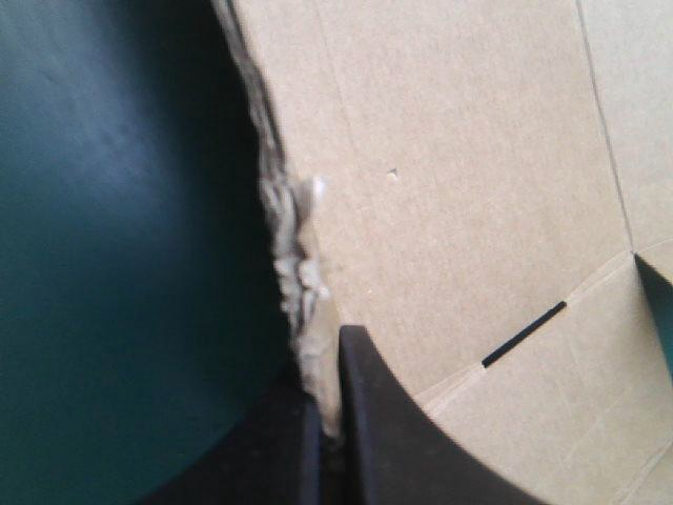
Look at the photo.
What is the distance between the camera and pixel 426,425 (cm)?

7.9 centimeters.

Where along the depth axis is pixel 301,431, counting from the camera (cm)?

7.5 centimeters.

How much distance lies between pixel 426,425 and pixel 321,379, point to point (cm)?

2.1 centimeters.

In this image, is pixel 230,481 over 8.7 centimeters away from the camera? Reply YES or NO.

NO.

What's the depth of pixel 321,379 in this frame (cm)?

9.2 centimeters.

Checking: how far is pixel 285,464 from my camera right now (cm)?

6.7 centimeters.

